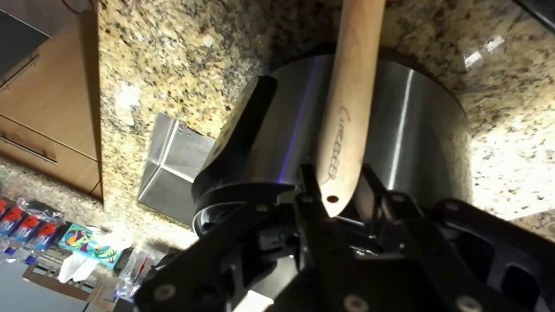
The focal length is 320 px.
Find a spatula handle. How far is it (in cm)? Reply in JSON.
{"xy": [353, 86], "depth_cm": 15.0}
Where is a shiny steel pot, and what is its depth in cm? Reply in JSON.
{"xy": [403, 125], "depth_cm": 23.5}
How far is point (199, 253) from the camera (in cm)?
9.5
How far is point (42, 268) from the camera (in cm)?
219.2
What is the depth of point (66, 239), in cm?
127.4
